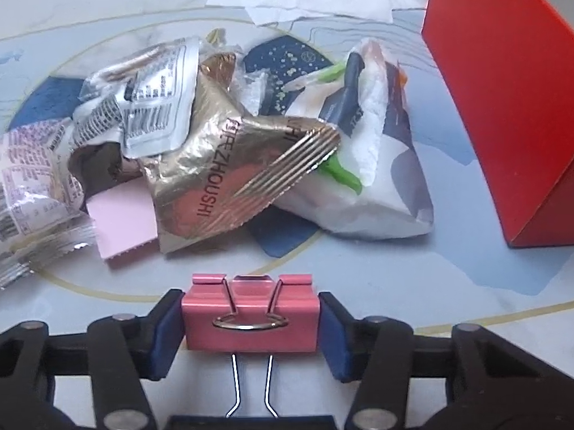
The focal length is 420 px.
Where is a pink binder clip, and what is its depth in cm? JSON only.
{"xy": [249, 314], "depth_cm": 13.3}
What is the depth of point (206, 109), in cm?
17.9
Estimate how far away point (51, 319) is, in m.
0.180
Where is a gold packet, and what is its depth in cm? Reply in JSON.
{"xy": [239, 167], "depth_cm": 17.4}
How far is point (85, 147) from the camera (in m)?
0.191
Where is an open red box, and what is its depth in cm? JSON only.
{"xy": [544, 85], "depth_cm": 15.4}
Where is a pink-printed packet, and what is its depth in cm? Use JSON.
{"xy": [5, 188], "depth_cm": 17.2}
